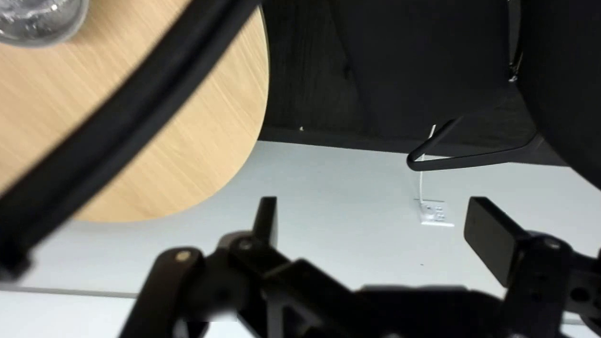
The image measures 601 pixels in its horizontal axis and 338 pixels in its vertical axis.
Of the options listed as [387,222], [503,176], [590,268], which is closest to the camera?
[590,268]

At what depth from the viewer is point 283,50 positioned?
1353 mm

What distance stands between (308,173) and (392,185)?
33.6cm

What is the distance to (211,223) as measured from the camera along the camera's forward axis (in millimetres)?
1171

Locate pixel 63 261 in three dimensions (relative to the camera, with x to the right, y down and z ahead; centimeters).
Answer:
(-67.9, 26.7, 101.2)

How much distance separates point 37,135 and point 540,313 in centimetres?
92.5

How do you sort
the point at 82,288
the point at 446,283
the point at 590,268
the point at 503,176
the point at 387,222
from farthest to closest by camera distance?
the point at 503,176, the point at 387,222, the point at 446,283, the point at 82,288, the point at 590,268

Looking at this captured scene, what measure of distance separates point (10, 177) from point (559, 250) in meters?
1.061

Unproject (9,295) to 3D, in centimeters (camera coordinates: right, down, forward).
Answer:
(-76.9, 33.4, 93.5)

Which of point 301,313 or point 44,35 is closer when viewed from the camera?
point 301,313

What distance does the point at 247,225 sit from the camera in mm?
1172

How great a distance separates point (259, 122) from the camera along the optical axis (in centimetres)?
72.6

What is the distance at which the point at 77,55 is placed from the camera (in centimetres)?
64.3

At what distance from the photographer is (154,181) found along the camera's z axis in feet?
2.784

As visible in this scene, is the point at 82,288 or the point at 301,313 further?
the point at 82,288

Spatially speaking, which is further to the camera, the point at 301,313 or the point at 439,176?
the point at 439,176

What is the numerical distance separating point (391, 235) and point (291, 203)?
362 millimetres

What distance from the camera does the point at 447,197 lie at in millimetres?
1359

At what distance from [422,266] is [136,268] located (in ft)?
2.793

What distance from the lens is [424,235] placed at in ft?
3.885

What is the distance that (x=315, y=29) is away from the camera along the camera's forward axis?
4.260 ft

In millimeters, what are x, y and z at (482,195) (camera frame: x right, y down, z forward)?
(737, 108, 1407)

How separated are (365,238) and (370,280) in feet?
0.530
